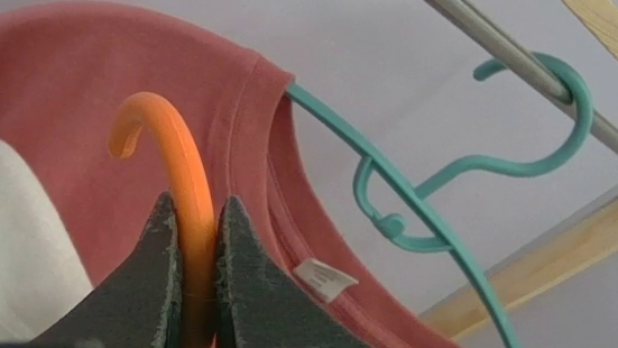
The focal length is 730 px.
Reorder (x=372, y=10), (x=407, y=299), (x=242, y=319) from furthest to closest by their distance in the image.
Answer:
(x=407, y=299) → (x=372, y=10) → (x=242, y=319)

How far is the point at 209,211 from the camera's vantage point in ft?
0.417

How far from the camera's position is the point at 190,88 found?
12.93 inches

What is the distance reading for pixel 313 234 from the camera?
378 millimetres

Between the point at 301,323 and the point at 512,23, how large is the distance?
52.4 cm

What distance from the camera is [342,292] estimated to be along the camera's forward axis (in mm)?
392

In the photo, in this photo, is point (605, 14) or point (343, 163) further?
point (343, 163)

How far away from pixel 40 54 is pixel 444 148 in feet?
1.358

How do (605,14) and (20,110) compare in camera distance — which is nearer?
(605,14)

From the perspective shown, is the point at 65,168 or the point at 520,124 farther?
the point at 520,124

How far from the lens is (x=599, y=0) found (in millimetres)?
269

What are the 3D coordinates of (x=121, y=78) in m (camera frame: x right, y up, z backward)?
(-0.086, 0.044, -0.323)

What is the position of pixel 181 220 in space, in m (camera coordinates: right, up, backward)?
(-0.023, -0.008, -0.128)

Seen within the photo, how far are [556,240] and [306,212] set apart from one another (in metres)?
0.202

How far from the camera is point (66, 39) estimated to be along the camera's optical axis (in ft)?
1.073

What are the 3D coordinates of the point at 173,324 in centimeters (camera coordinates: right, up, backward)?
(-1.6, -1.8, -8.5)

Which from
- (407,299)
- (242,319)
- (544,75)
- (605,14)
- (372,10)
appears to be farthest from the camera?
(407,299)

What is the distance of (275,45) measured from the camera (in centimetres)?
50.6

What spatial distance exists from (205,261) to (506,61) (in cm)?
20.4

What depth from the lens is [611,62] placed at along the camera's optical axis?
645mm

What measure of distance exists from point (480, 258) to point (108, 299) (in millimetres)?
776

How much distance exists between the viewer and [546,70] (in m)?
0.311

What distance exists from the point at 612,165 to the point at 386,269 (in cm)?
24.8
